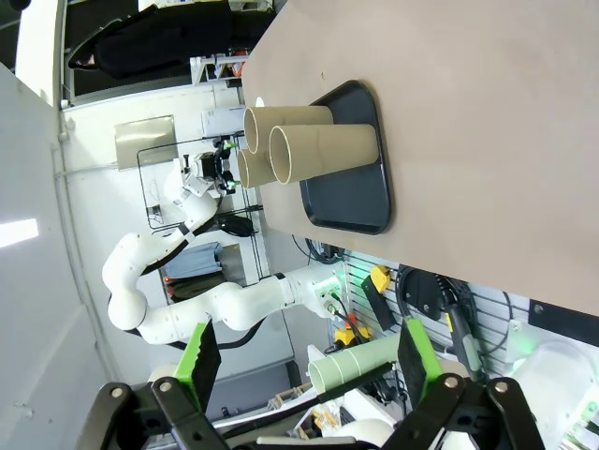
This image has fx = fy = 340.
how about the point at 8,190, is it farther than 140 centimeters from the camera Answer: Yes
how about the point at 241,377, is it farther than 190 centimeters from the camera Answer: Yes
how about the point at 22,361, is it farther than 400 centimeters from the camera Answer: No
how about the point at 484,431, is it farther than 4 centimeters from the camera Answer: Yes
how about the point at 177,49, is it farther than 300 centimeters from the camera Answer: No
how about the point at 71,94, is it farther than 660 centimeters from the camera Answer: No
